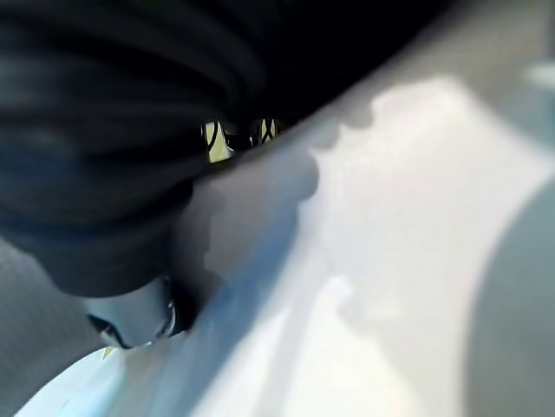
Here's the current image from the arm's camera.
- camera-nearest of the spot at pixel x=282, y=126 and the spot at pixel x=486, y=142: spot at pixel x=486, y=142
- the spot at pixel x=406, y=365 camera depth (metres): 0.040
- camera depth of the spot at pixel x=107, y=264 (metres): 0.048
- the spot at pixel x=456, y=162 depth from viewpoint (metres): 0.047
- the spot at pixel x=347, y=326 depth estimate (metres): 0.045
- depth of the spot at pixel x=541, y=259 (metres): 0.038
